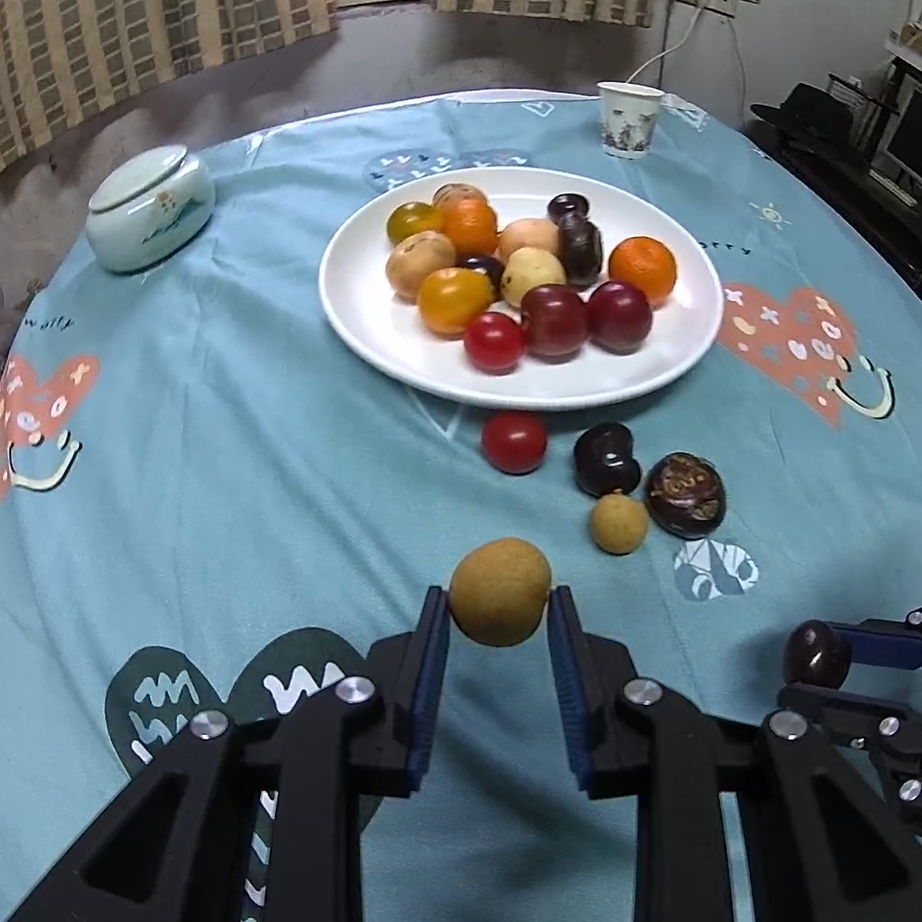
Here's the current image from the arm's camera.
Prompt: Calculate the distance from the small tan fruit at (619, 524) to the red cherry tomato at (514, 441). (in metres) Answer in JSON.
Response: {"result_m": 0.061}

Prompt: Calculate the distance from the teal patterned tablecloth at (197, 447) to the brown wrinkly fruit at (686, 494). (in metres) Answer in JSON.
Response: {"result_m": 0.260}

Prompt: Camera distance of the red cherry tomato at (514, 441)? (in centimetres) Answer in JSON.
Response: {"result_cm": 22.4}

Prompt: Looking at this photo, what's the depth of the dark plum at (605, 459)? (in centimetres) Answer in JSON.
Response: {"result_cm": 22.0}

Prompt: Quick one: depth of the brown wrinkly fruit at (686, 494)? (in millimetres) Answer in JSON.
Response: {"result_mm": 215}

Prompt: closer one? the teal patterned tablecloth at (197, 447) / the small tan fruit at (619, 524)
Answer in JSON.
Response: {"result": "small tan fruit"}

